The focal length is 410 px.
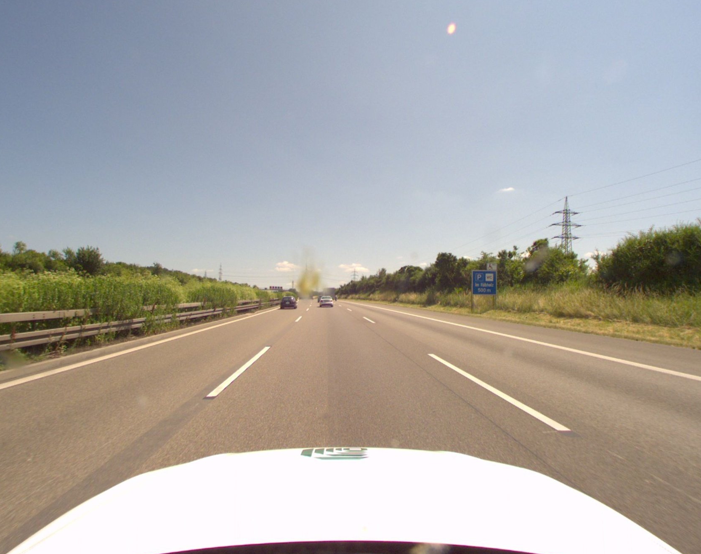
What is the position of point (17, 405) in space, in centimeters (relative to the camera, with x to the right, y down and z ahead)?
(-484, 183, 558)

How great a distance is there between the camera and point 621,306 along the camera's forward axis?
66.2ft

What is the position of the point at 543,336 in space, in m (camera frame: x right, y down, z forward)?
(6.87, 2.14, 14.99)

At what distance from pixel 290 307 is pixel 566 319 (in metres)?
28.2

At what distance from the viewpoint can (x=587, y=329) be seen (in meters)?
17.3

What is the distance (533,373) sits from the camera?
26.3 feet

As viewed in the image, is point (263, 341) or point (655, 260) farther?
point (655, 260)

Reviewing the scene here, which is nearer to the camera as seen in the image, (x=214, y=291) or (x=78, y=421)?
(x=78, y=421)

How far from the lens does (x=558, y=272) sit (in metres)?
29.7

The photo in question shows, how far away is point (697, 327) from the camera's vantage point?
1559cm

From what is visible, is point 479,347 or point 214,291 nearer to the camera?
point 479,347

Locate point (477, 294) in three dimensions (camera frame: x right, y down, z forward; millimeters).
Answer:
(10241, 1437, 33841)

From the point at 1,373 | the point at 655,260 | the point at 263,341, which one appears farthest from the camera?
the point at 655,260

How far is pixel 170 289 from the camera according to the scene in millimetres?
17027

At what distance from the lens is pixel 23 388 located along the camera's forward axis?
6622mm

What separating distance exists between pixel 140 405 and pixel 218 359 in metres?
4.13

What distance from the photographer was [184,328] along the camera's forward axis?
17.7 meters

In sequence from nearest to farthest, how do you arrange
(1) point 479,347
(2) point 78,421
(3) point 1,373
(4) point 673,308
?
(2) point 78,421 → (3) point 1,373 → (1) point 479,347 → (4) point 673,308

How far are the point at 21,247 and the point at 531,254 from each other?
49.9 metres

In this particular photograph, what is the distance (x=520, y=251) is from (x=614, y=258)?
15.0 m

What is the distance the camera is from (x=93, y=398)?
5.97m

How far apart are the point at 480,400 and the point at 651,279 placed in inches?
784

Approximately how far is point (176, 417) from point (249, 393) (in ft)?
4.83
